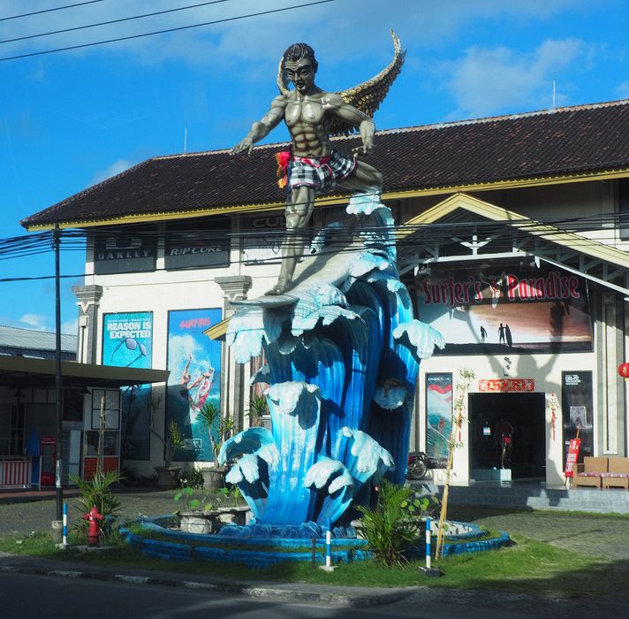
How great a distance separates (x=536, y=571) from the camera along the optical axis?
1431 cm

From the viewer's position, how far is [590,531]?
1950 centimetres

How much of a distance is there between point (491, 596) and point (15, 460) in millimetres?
18604

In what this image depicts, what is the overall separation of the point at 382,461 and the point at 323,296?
9.19 feet

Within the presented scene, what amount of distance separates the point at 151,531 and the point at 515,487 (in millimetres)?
12395

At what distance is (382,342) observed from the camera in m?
17.7

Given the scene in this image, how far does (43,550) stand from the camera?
52.1 ft

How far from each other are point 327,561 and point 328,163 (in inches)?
270

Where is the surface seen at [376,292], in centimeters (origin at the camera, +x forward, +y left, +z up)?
(1770, -109, 30)

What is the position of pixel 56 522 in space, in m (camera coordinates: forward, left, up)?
(16.67, 4.27, -3.51)

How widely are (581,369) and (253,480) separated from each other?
1408 centimetres

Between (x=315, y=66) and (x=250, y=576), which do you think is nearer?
(x=250, y=576)

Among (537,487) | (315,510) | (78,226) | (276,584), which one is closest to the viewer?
(276,584)

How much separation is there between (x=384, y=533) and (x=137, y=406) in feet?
66.0

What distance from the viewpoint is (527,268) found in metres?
28.0

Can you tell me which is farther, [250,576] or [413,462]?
[413,462]

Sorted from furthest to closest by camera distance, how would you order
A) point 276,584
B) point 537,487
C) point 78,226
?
point 78,226, point 537,487, point 276,584

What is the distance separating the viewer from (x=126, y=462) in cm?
3288

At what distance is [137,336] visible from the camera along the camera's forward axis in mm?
33156

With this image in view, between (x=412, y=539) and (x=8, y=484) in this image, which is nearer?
(x=412, y=539)

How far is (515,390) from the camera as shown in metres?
28.5

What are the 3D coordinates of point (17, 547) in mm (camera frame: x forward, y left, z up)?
(16312, 4812, -3854)

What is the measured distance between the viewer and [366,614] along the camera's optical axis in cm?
1108
